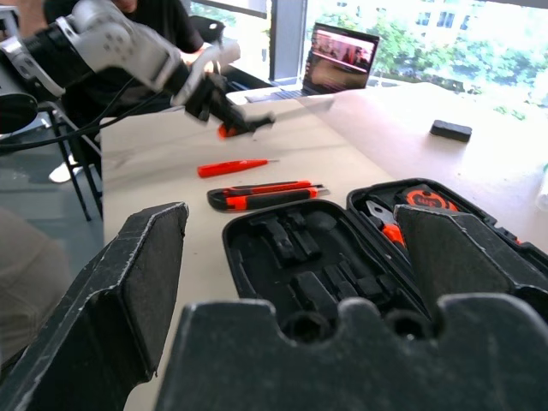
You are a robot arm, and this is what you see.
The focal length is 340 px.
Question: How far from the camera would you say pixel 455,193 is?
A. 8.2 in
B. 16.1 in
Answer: B

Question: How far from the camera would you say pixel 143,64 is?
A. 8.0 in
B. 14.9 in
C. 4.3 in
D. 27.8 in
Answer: B

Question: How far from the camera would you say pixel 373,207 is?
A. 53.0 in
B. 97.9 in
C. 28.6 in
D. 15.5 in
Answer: D

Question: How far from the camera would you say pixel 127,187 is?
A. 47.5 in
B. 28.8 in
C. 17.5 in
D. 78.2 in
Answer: C

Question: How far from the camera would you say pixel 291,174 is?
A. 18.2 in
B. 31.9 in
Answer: A

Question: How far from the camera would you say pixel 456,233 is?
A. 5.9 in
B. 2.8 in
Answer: B

